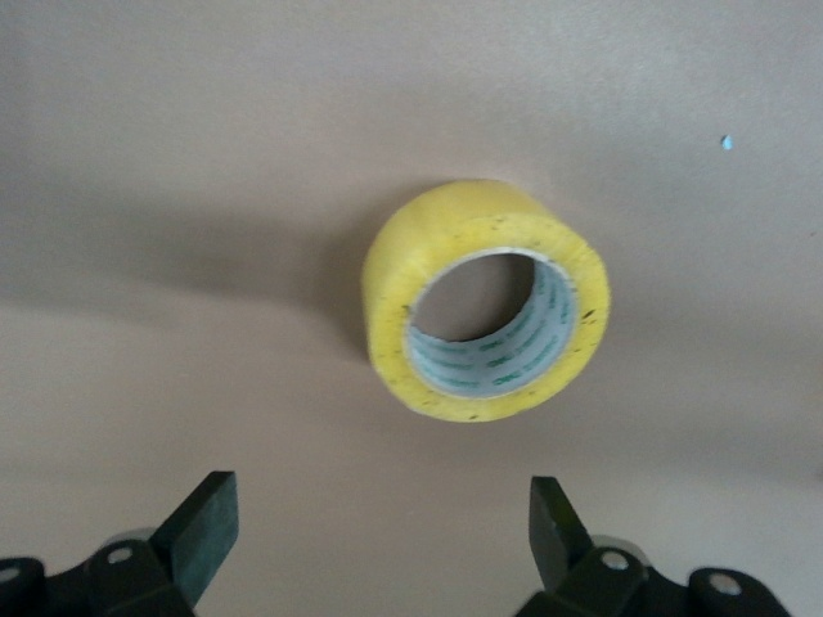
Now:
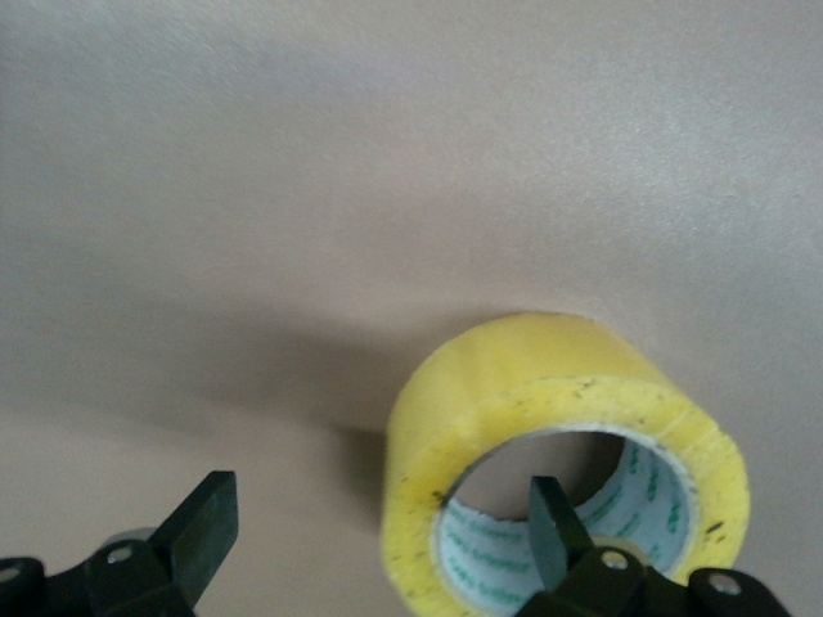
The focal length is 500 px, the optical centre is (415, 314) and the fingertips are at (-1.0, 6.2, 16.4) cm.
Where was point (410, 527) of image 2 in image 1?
[389, 332]
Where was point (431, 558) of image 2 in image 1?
[404, 354]
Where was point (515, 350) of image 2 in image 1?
[450, 202]
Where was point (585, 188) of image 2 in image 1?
[496, 80]
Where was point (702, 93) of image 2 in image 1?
[576, 1]
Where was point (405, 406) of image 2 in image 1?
[376, 255]
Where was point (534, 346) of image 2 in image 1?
[464, 200]
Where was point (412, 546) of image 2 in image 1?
[391, 346]
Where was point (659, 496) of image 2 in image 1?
[556, 304]
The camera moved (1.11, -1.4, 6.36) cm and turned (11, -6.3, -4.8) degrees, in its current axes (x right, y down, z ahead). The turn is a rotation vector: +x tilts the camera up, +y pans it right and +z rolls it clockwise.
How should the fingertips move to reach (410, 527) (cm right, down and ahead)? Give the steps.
Match in image 1: (389, 332)
Lens distortion: small
Without the rotation = (389, 332) rotated by (-11, 6.3, 4.8) degrees = (439, 430)
Disparity in y = 430 - 527 = -97 px
Pixels from centre = 430 - 314 = 116 px
Depth = (focal length * move down - pixels from centre * move ahead) / disparity = (500 * (-1.4) - 116 * 6.36) / (-97) = (-700 - 737.76) / (-97) = -1437.76 / (-97) = 14.8 cm
Right of the camera = (x - centre x) * depth / focal length = (410 - 415) * 14.8 / 500 = -0.1 cm
Down from the camera = (y - centre y) * depth / focal length = (527 - 314) * 14.8 / 500 = 6.3 cm
From the fingertips = (right, down, depth) - fingertips = (-0.1, 6.3, 14.8) - (-1.0, 6.2, 16.4) = (0.9, 0.1, -1.6) cm
Would the fingertips close on that exact spot? yes
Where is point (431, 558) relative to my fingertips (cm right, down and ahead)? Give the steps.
Match in image 1: (404, 354)
Lens distortion: small
Without the rotation = (404, 354) rotated by (-11, 6.3, 4.8) degrees = (452, 455)
Disparity in y = 455 - 558 = -103 px
Pixels from centre = 455 - 314 = 141 px
Depth = (focal length * move down - pixels from centre * move ahead) / disparity = (500 * (-1.4) - 141 * 6.36) / (-103) = (-700 - 896.76) / (-103) = -1596.76 / (-103) = 15.5 cm
Right of the camera = (x - centre x) * depth / focal length = (431 - 415) * 15.5 / 500 = 0.5 cm
Down from the camera = (y - centre y) * depth / focal length = (558 - 314) * 15.5 / 500 = 7.6 cm
From the fingertips = (right, down, depth) - fingertips = (0.5, 7.6, 15.5) - (-1.0, 6.2, 16.4) = (1.5, 1.4, -0.9) cm
Would the fingertips close on that exact spot? maybe
